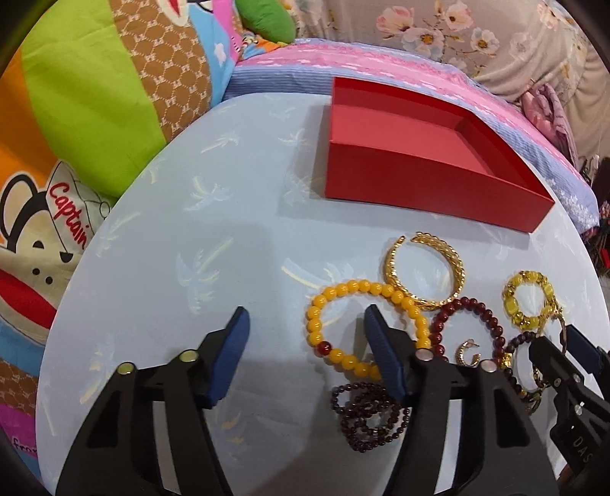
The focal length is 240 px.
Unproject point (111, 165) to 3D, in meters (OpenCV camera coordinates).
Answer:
(-0.213, -0.090, 0.180)

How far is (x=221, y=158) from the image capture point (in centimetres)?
21.5

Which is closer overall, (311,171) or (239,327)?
(239,327)

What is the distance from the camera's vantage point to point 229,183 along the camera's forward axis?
0.625ft

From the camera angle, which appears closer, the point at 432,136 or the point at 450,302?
the point at 450,302

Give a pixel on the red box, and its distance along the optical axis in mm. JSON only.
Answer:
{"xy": [419, 183], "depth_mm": 154}

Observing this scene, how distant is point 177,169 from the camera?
0.675ft

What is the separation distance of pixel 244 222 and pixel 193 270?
5.1 centimetres

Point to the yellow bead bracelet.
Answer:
[365, 286]

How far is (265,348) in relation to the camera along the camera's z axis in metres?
0.113

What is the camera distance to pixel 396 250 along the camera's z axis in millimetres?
151

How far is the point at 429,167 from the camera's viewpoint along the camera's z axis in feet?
0.462

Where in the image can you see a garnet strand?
[365, 416]

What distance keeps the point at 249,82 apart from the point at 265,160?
32.6 centimetres

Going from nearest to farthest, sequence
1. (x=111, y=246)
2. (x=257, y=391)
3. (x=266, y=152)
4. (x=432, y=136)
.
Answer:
(x=257, y=391) → (x=111, y=246) → (x=266, y=152) → (x=432, y=136)

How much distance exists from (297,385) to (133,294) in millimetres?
120

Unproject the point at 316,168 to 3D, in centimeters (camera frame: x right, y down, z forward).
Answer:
(1.0, -7.3, 20.7)

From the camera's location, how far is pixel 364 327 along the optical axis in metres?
0.118

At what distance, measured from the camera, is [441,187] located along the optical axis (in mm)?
153

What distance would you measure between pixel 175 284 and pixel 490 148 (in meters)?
0.404
